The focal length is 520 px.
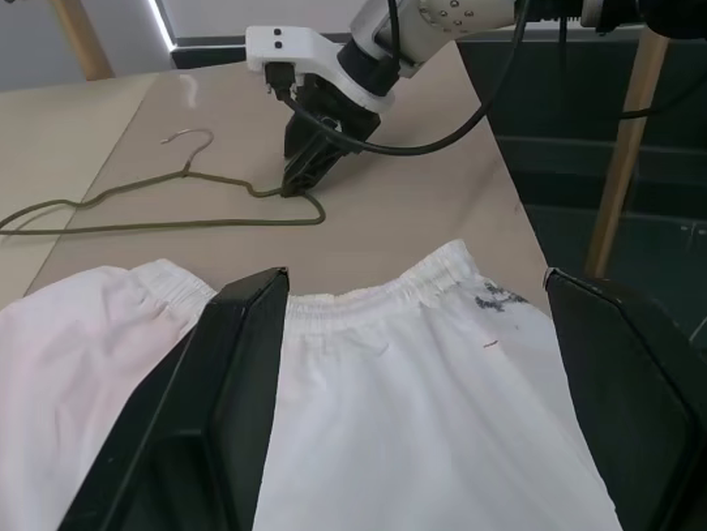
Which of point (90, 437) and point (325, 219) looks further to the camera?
point (325, 219)

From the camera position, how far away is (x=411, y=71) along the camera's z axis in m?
0.388

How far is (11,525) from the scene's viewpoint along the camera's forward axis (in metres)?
0.240

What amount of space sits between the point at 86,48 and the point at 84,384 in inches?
21.80

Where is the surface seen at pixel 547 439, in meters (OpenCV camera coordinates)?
(0.089, 0.080, 0.235)

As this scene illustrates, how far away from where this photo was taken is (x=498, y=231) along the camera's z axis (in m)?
0.364

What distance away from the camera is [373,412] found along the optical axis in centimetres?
26.4

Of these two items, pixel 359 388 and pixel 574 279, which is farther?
pixel 359 388

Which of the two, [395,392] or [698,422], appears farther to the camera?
[395,392]

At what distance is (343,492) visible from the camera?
0.236m

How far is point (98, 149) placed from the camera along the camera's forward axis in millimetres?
542

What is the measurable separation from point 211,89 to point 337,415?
48.6cm

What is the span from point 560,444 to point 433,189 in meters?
0.230

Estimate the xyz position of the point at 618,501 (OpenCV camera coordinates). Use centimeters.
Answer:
(4.0, 3.6, 7.7)

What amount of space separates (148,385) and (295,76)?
1.125ft

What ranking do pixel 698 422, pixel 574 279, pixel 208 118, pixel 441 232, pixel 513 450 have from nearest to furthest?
pixel 698 422 → pixel 574 279 → pixel 513 450 → pixel 441 232 → pixel 208 118

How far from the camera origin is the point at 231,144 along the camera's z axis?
51.2 centimetres

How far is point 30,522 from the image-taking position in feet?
0.788

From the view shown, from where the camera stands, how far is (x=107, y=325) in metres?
0.310

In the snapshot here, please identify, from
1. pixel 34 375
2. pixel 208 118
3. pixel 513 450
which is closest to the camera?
pixel 513 450

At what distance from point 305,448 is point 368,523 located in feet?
0.154

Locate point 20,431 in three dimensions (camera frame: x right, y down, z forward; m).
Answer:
(-0.177, 0.088, 0.275)

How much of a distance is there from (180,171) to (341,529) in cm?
36.1
